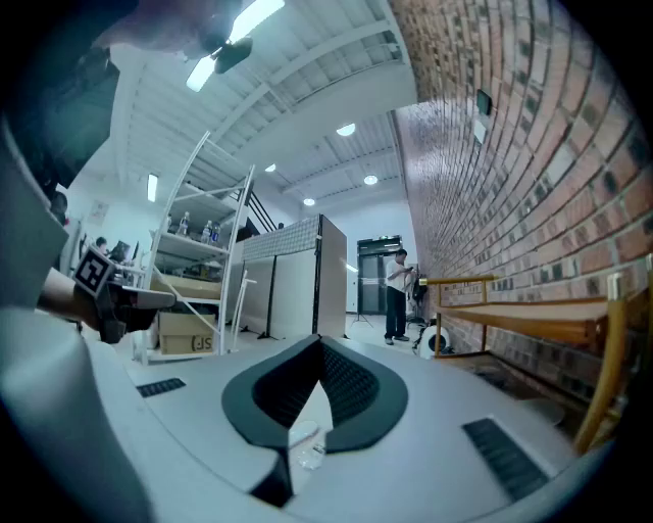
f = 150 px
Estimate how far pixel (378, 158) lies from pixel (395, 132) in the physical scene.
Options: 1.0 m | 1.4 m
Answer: 1.4 m
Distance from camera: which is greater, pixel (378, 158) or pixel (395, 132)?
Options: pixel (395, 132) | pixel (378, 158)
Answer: pixel (378, 158)
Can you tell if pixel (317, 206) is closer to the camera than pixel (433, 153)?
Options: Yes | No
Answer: No
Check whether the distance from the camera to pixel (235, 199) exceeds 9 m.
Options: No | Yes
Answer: No
